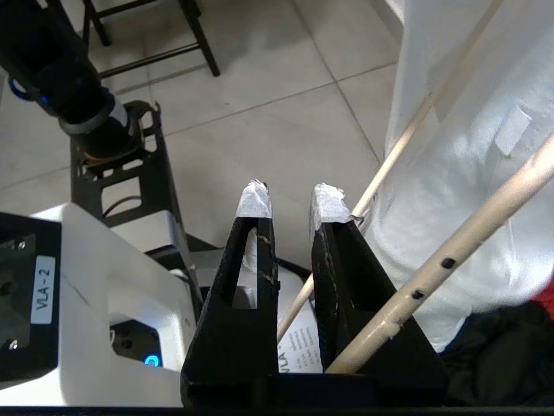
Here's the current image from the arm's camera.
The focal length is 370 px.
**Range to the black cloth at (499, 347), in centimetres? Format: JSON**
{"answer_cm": 52}

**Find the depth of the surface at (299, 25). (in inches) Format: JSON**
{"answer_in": 56}

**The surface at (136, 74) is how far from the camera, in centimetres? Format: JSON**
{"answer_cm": 143}

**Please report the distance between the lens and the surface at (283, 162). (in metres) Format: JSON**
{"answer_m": 1.13}

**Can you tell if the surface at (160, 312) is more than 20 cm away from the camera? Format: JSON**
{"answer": true}

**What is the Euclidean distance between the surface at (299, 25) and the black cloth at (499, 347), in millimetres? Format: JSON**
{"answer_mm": 1277}

